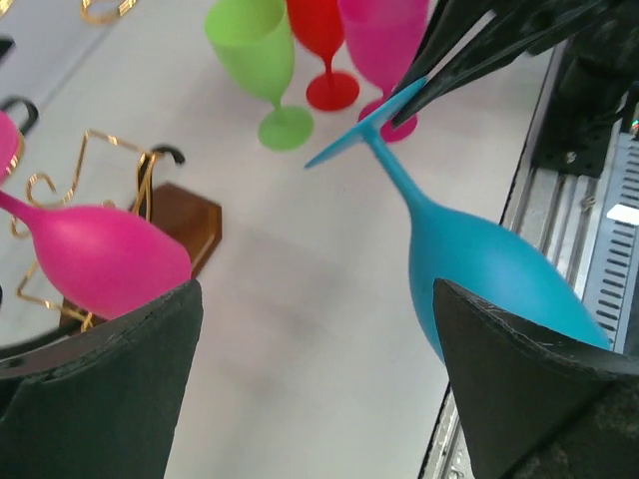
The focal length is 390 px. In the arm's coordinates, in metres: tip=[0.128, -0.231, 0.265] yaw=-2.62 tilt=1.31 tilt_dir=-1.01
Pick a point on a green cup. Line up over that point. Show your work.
Green cup: pixel (245, 32)
Spot straight below the gripper: (362, 367)
Gap right in the image ≈ -0.099 m
Gap up in the image ≈ 0.328 m
Image right, in the arm's axes = (cos(yaw), sin(yaw)) = (cos(-2.62), sin(-2.62)) = (-0.867, -0.498)
Image up, in the arm's axes = (-sin(yaw), cos(yaw)) = (0.498, -0.867)
Move = gap right · image right + gap up · image up = -0.099 · (-0.867, -0.498) + 0.328 · (0.498, -0.867) = (0.249, -0.235) m
New position = tip + move = (0.128, -0.231) + (0.249, -0.235) = (0.377, -0.466) m
Length of the move = √(0.249² + (-0.235)²) = 0.342 m
Lined up to begin with (within 0.02 m)? 0.342 ≥ 0.02, so no
